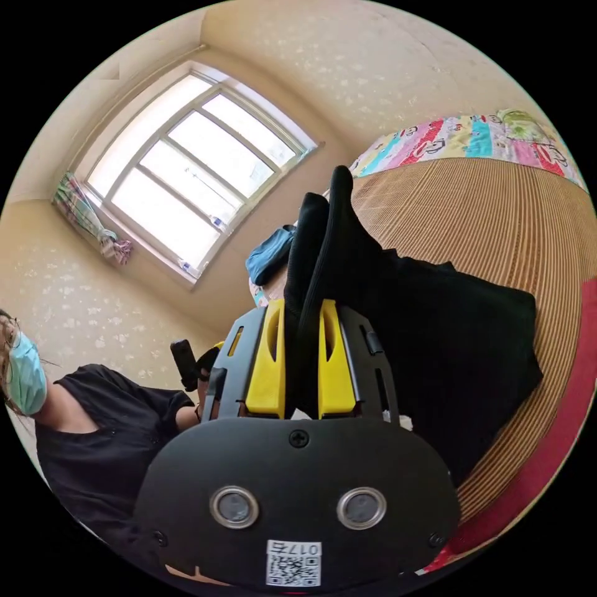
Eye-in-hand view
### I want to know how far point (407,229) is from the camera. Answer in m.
0.420 m

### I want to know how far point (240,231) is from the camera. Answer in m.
1.593 m

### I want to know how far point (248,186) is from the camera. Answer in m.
1.606 m

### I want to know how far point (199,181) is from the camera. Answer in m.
1.411 m

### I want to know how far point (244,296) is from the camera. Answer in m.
1.844 m

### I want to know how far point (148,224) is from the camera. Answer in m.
1.363 m

